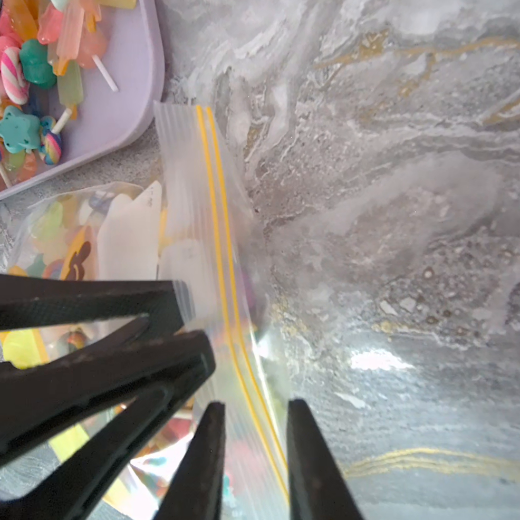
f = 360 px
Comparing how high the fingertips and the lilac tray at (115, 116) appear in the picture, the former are lower.
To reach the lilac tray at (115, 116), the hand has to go left.
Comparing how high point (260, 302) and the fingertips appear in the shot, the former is higher.
